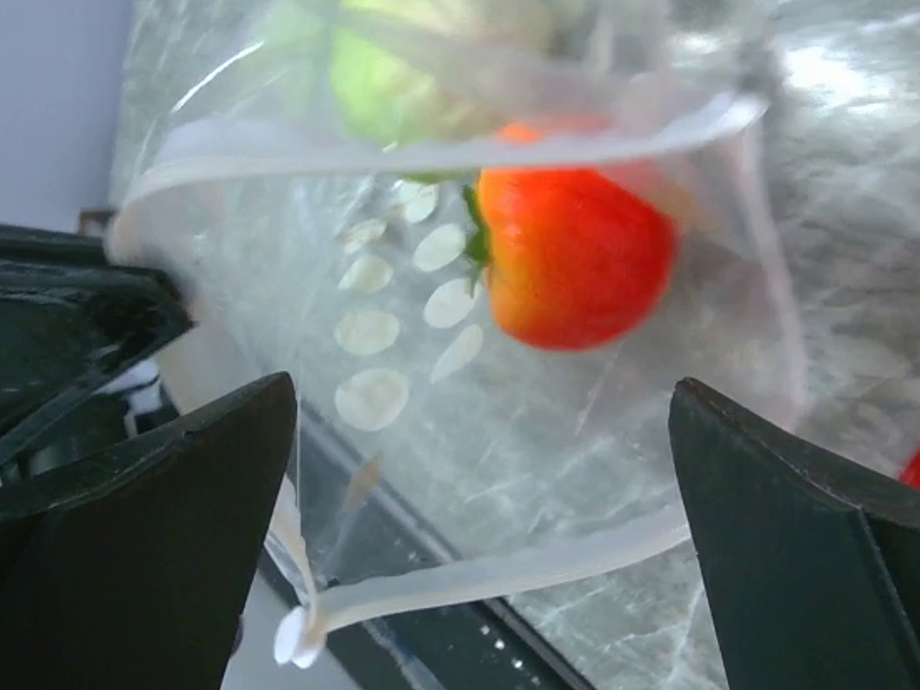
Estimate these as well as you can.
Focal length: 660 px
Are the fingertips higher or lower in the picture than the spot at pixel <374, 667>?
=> The fingertips are higher in the picture.
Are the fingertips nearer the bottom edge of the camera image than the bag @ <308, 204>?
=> Yes.
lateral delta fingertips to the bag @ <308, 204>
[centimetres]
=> Probably 12.0 centimetres left.
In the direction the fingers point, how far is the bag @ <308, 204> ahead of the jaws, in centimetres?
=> Something like 23.8 centimetres.
